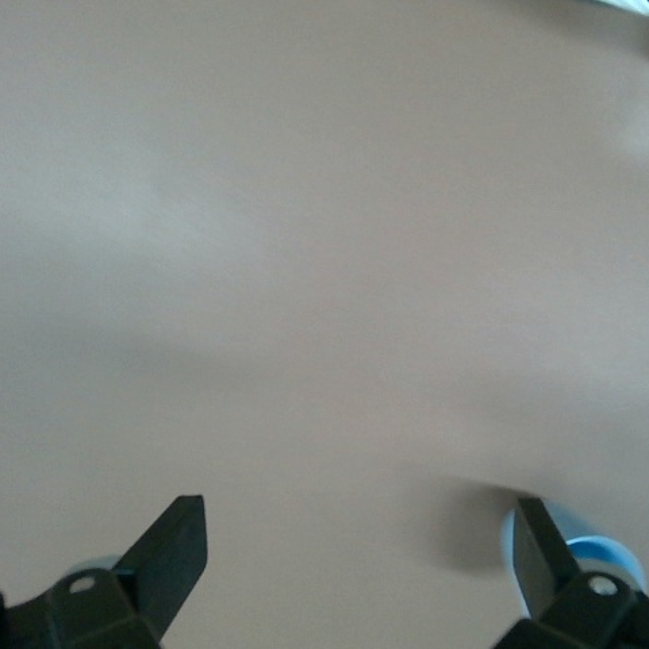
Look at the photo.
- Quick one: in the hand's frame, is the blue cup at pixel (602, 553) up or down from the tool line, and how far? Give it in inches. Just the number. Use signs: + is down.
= 4.4
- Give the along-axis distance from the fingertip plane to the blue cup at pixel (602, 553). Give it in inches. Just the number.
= 7.7
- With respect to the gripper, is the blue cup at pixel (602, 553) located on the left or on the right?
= right
